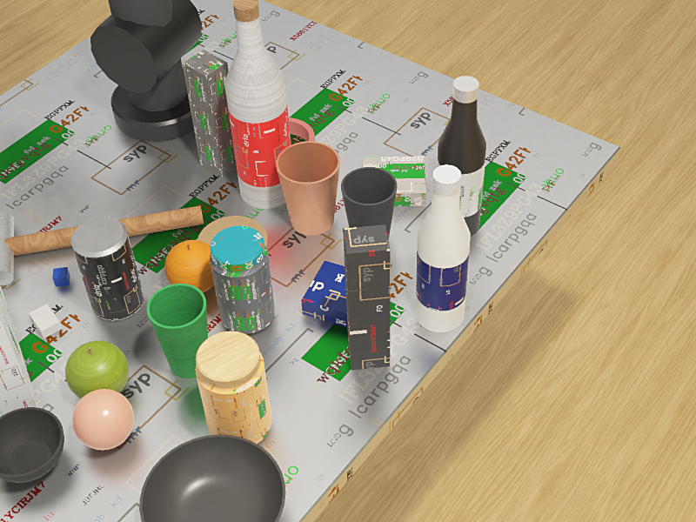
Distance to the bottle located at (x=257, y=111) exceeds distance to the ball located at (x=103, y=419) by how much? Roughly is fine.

0.2m

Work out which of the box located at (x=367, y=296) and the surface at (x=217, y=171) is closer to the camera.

The box located at (x=367, y=296)

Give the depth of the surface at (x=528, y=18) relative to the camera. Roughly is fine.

3.2m

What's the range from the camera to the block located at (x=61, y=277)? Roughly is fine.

1.3m

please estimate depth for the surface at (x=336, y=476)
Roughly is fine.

1.1m

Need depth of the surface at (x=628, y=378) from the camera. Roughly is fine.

2.2m

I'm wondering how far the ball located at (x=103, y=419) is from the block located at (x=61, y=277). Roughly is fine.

0.3m

